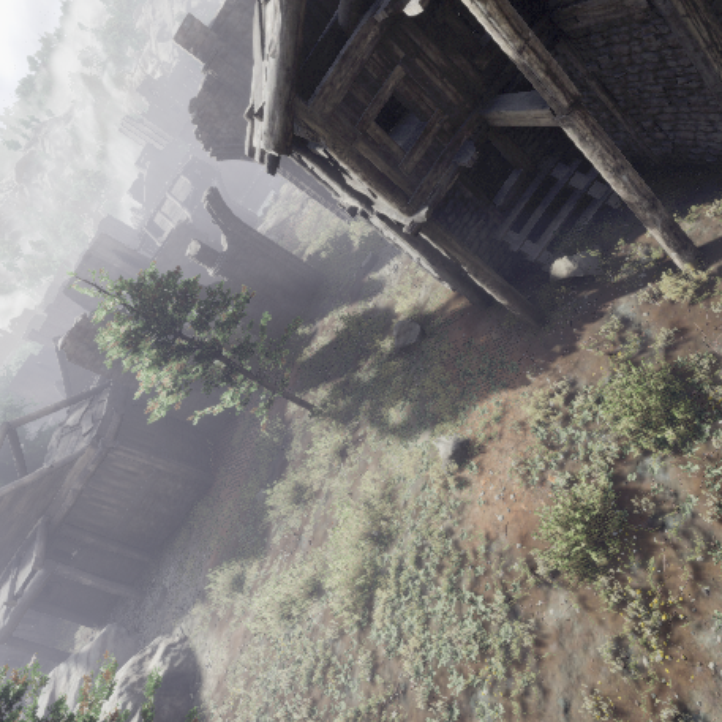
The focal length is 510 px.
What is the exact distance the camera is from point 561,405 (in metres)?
10.6

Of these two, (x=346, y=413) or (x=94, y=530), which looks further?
(x=94, y=530)

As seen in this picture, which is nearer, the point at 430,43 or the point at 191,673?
the point at 430,43

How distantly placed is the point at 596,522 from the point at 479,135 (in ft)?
24.9

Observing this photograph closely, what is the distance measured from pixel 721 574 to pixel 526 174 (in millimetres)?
9847

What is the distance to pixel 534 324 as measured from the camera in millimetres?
12086

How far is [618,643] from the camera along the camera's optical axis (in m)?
7.73

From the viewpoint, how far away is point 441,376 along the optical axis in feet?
47.1

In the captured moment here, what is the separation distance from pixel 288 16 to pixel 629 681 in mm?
11382

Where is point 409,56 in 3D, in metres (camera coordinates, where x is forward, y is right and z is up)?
(8.92, 0.91, 5.64)

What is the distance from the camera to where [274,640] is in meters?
14.2

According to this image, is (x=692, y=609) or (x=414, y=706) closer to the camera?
(x=692, y=609)

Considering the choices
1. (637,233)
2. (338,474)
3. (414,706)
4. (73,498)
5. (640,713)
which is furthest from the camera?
(73,498)

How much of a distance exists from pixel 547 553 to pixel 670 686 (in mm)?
2571

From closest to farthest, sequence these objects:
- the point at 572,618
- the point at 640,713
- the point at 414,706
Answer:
the point at 640,713 → the point at 572,618 → the point at 414,706

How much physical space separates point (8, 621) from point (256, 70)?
79.1 feet

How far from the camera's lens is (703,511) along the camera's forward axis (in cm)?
761

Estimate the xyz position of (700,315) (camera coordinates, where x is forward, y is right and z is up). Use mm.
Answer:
(9079, 6231, 866)

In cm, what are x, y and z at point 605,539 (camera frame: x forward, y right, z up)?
(859, 410, -295)

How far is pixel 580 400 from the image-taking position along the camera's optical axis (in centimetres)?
1008

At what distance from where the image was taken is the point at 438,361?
1472 centimetres

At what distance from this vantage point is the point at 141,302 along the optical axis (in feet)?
55.3

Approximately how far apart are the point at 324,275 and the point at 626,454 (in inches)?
758
